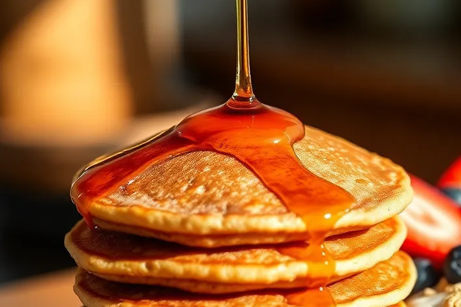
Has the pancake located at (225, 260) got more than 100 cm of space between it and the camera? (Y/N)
N

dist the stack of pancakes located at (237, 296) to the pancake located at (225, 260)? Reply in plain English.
That's roughly 1.5 cm.

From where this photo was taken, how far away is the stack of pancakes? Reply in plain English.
About 50.0 cm.

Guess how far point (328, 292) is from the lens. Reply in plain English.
I'd estimate 50.5 cm.

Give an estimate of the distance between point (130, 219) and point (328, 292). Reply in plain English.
About 6.5 cm apart.

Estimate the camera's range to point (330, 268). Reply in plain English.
It's about 49.7 cm away.

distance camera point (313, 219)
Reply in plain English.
Point (313, 219) sits about 49.3 cm away.

